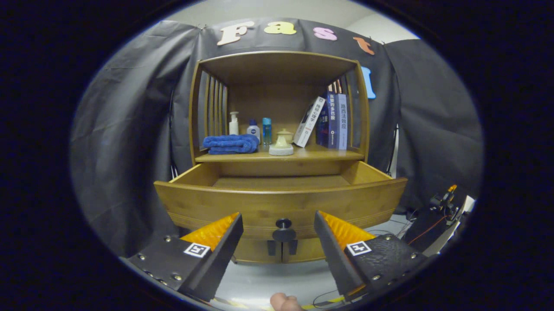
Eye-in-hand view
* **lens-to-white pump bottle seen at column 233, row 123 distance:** 62.4 cm
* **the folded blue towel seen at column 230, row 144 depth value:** 42.4 cm
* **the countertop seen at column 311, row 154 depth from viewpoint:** 43.4 cm
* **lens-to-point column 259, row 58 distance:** 34.6 cm
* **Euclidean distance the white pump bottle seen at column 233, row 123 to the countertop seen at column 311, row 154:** 40.9 cm
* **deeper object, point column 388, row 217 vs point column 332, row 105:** point column 332, row 105
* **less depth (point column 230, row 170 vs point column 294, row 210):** point column 294, row 210
